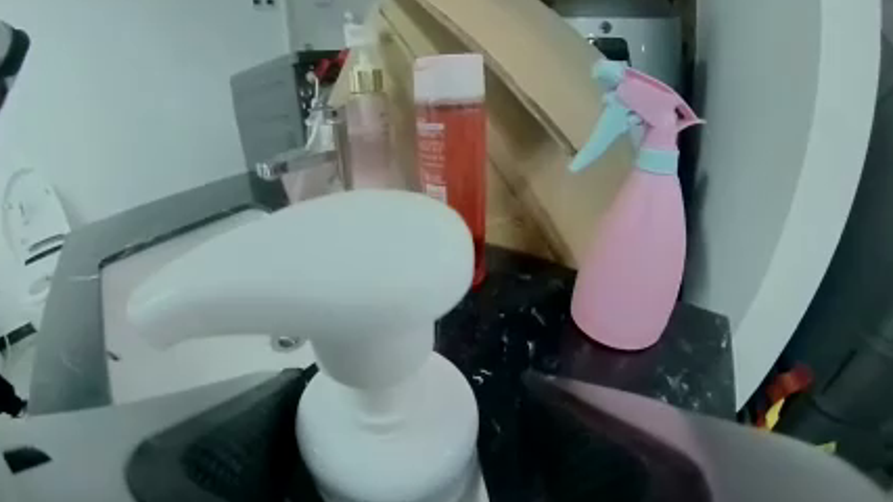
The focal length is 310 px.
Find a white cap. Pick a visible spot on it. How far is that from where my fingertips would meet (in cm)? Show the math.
Where the fingertips would meet: pixel (389, 361), depth ≈ 10.7 cm
White cap: pixel (450, 80), depth ≈ 22.6 cm
Forward = object depth - fingertip depth = 22.6 - 10.7 = 11.9 cm
Right of the fingertips ≈ 3.8 cm
Down from the fingertips ≈ -15.3 cm
Total distance = sqrt(forward^2 + right^2 + down^2) = sqrt(11.9^2 + 3.8^2 + (-15.3)^2) = 19.8 cm
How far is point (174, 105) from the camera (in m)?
1.808
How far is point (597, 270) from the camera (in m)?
0.226
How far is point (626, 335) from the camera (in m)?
0.207
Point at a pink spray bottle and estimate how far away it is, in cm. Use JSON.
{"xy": [634, 229], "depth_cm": 19.6}
